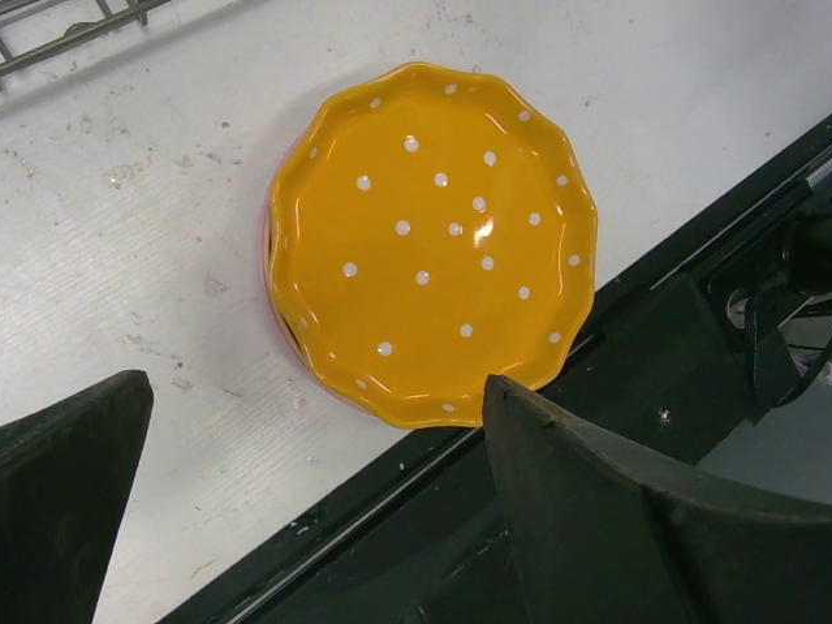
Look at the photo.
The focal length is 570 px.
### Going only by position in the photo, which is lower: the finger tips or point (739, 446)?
point (739, 446)

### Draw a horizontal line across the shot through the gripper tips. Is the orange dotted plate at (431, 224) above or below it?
above

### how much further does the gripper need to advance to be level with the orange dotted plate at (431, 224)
160 mm

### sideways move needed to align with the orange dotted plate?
right: 58 mm

